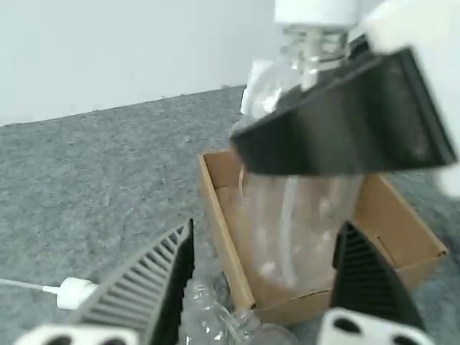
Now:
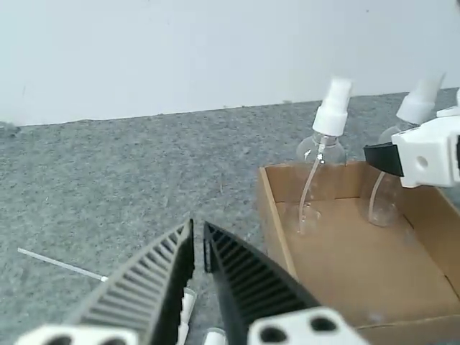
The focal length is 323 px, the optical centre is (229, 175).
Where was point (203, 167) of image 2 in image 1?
[144, 161]
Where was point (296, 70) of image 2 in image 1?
[231, 53]
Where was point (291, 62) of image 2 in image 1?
[225, 46]
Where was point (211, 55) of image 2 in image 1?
[142, 44]
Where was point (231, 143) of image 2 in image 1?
[171, 133]
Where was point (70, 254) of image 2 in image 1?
[6, 269]
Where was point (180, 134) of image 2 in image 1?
[118, 129]
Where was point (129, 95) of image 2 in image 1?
[58, 93]
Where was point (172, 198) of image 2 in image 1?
[113, 196]
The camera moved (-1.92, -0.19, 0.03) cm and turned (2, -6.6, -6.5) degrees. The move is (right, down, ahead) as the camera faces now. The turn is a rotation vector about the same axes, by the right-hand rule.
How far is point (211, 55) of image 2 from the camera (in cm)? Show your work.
Match in image 1: (142, 44)
Lens distortion: small
Without the rotation = (142, 44) rotated by (-2, 6.6, 6.5) degrees = (196, 53)
Disparity in x = 196 - 211 = -15 px
Pixels from centre = 196 - 229 = -33 px
Depth = (focal length · move right - pixels from centre · move ahead) / disparity = (323 · (-1.92) - (-33) · 0.03) / (-15) = (-620.16 - (-0.99)) / (-15) = -619.17 / (-15) = 41.3 cm
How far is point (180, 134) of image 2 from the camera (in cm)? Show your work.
Match in image 1: (118, 129)
Lens distortion: small
Without the rotation = (118, 129) rotated by (-2, 6.6, 6.5) degrees = (164, 132)
Disparity in x = 164 - 180 = -16 px
Pixels from centre = 164 - 229 = -65 px
Depth = (focal length · move right - pixels from centre · move ahead) / disparity = (323 · (-1.92) - (-65) · 0.03) / (-16) = (-620.16 - (-1.95)) / (-16) = -618.21 / (-16) = 38.6 cm
